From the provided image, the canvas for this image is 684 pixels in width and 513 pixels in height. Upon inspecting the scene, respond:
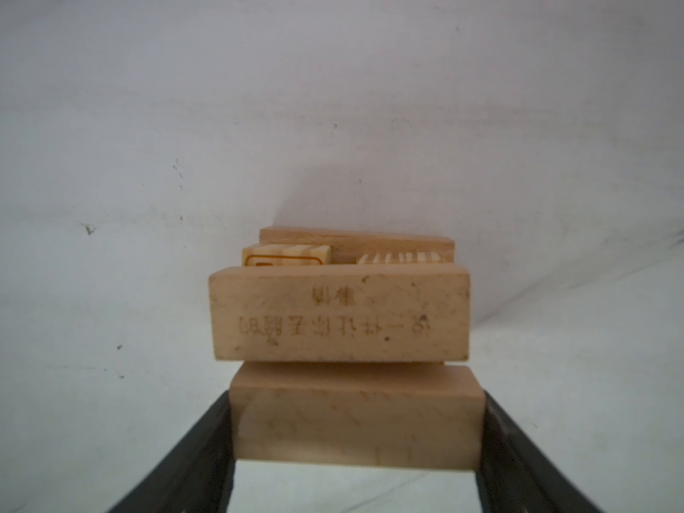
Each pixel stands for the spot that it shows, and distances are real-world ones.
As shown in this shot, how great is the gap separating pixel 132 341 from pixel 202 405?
43mm

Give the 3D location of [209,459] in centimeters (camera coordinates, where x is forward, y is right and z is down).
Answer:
(7.7, -3.4, 4.9)

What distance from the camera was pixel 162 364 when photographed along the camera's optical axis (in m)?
0.14

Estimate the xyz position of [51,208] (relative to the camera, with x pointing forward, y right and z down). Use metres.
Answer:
(0.133, -0.129, -0.020)

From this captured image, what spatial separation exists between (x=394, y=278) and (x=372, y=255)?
27mm

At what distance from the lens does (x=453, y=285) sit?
0.08 meters

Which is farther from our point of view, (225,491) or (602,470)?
(602,470)

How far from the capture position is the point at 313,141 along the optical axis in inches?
4.66

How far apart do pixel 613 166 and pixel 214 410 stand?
16.6 centimetres

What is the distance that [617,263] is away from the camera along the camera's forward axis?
115 millimetres

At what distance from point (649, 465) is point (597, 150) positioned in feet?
0.44

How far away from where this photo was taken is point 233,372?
0.14m

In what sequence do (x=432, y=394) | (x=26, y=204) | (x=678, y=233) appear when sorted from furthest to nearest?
(x=26, y=204) > (x=678, y=233) > (x=432, y=394)

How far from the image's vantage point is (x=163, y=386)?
0.466ft

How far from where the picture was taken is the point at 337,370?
9.0cm

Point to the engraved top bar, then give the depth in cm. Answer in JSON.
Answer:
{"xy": [338, 317], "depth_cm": 8.4}

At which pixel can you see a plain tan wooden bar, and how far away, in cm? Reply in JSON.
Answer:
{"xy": [356, 417], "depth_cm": 8.5}

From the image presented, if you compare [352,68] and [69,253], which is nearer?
[352,68]

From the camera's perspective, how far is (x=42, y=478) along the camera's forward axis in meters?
0.16
